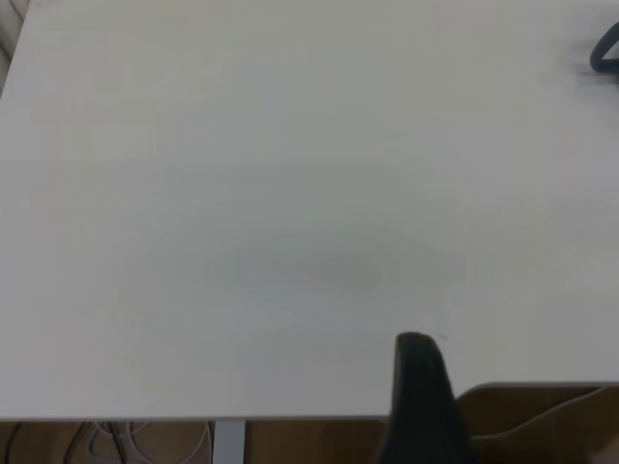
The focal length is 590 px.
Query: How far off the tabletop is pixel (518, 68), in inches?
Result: 0.0 inches
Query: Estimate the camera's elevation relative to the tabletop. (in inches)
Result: 17.9 inches
